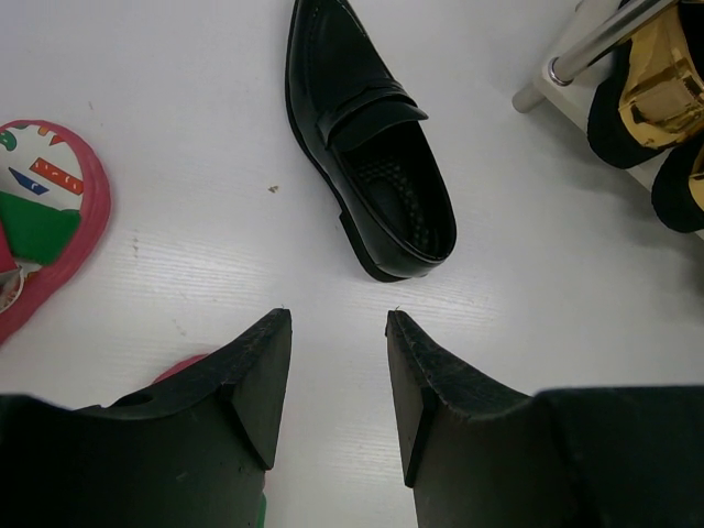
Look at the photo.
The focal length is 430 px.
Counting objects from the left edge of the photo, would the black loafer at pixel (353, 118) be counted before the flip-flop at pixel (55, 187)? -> No
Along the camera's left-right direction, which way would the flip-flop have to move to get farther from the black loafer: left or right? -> Left
